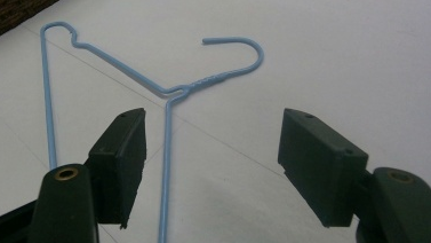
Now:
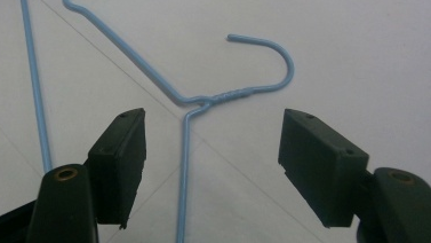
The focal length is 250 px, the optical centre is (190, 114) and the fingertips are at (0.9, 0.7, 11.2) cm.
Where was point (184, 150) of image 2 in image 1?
[167, 131]
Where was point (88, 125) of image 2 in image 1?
[88, 124]
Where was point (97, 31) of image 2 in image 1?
[97, 57]
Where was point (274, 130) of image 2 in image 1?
[250, 103]
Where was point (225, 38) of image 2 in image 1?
[201, 43]
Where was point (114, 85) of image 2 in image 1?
[110, 92]
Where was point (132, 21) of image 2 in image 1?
[124, 45]
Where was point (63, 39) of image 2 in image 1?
[71, 68]
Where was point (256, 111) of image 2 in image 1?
[231, 91]
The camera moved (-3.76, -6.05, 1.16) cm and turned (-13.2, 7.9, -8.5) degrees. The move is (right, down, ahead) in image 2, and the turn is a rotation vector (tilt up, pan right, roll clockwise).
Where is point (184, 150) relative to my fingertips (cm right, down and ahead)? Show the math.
In image 1: (167, 131)
Lens distortion: small
Corrected for the turn = (167, 131) rotated by (13.2, -7.9, 8.5) degrees = (133, 66)
Parallax in y = 66 - 150 = -84 px
Pixels from centre = 66 - 114 = -48 px
Depth = (focal length * move down - pixels from centre * move ahead) / parallax = (250 * (-6.05) - (-48) * 1.16) / (-84) = (-1512.5 - (-55.68)) / (-84) = -1456.82 / (-84) = 17.3 cm
Right of the camera = (x - centre x) * depth / focal length = (184 - 190) * 17.3 / 250 = -0.4 cm
Down from the camera = (y - centre y) * depth / focal length = (150 - 114) * 17.3 / 250 = 2.5 cm
Offset = (right, down, depth) - fingertips = (-0.4, 2.5, 17.3) - (0.9, 0.7, 11.2) = (-1.3, 1.8, 6.1) cm
Would closing now pinch that exact spot? no
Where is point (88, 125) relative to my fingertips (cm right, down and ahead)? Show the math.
In image 1: (88, 124)
Lens distortion: small
Corrected for the turn = (88, 124) rotated by (13.2, -7.9, 8.5) degrees = (46, 45)
Parallax in y = 45 - 125 = -80 px
Pixels from centre = 45 - 114 = -69 px
Depth = (focal length * move down - pixels from centre * move ahead) / parallax = (250 * (-6.05) - (-69) * 1.16) / (-80) = (-1512.5 - (-80.04)) / (-80) = -1432.46 / (-80) = 17.9 cm
Right of the camera = (x - centre x) * depth / focal length = (88 - 190) * 17.9 / 250 = -7.3 cm
Down from the camera = (y - centre y) * depth / focal length = (125 - 114) * 17.9 / 250 = 0.8 cm
Offset = (right, down, depth) - fingertips = (-7.3, 0.8, 17.9) - (0.9, 0.7, 11.2) = (-8.2, 0.1, 6.7) cm
Would closing now pinch that exact spot? no
